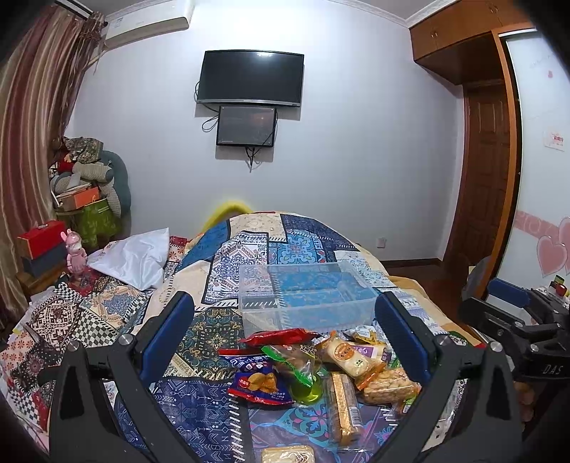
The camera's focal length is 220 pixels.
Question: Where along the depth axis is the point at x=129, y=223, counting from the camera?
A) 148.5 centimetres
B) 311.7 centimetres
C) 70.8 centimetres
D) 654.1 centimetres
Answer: A) 148.5 centimetres

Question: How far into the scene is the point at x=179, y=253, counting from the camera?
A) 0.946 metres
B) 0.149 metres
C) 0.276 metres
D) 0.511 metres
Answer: A) 0.946 metres

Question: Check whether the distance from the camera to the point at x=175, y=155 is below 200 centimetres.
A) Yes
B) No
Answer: A) Yes

